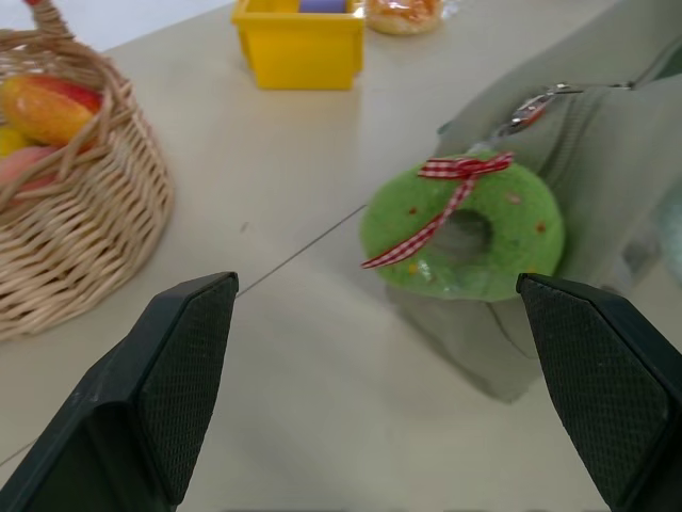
Operator: How far away from the viewer does pixel (x=540, y=194) sit in cm? Format: JSON
Robot: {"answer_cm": 15.8}
Operator: Guess how far pixel (x=444, y=17) is from the lens. Answer in cm. Format: JSON
Robot: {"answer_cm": 52.9}
Operator: Pixel (x=176, y=250) is how far from the camera in cm? Format: JSON
Robot: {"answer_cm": 30.5}
Operator: Is pixel (x=335, y=101) more in the foreground than pixel (x=530, y=232)? Format: JSON
Robot: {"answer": false}
